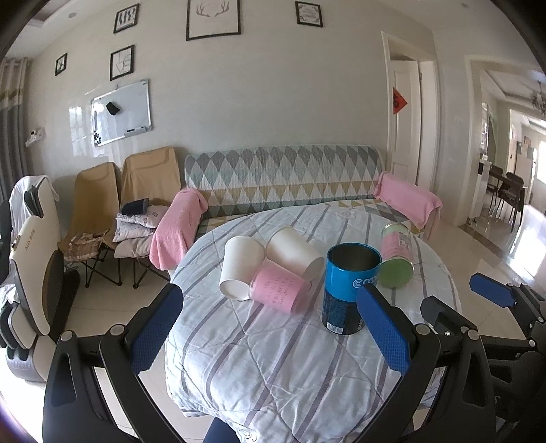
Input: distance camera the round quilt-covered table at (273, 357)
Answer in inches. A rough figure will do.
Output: 8 in
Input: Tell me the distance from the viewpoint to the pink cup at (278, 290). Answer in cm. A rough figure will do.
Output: 26 cm
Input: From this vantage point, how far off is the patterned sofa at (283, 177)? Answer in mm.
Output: 1420 mm
